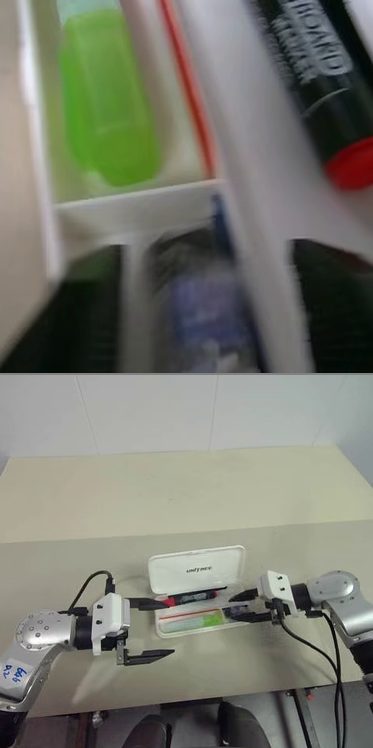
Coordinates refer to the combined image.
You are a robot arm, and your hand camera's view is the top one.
- Tell me the distance from the camera to the small dark block at (207,327). Use inches. Number only.
= 3.9
- How far away from the viewer does the surface at (249,359) sit? Use inches. Number only.
= 3.9
- What's the z-distance of the surface at (237,9) from the camera? Use inches. Number only.
= 6.3
- The surface at (88,26) is how far from the camera? Use inches. Number only.
= 5.0
- farther from camera: the surface at (290,23) than the surface at (237,275)?
= yes
- quick q: the surface at (329,326) under 7.7 inches from the cam?
= yes
- Quick check: how far is the surface at (237,9) from the small dark block at (207,327)? Use inches. Number only.
= 4.0
